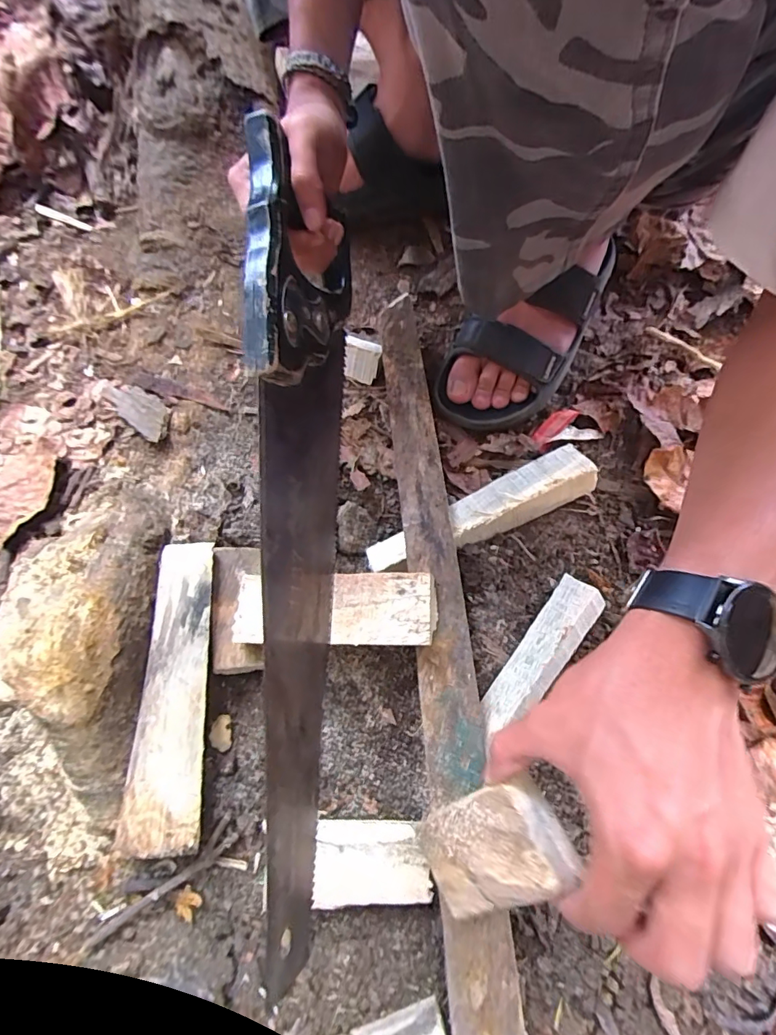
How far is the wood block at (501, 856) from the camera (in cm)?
27.4
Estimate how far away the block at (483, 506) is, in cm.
42.5
